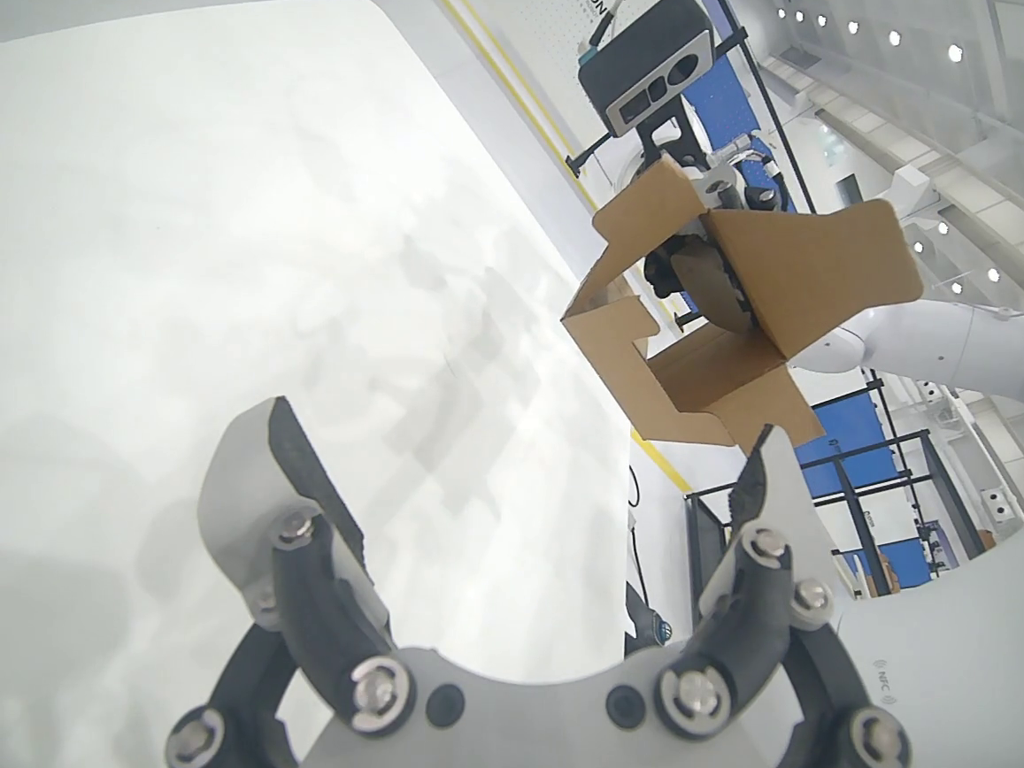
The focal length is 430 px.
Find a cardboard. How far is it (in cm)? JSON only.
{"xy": [808, 272], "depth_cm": 15.5}
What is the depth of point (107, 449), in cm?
16.3
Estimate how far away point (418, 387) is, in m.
0.316
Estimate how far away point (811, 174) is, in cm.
514.7
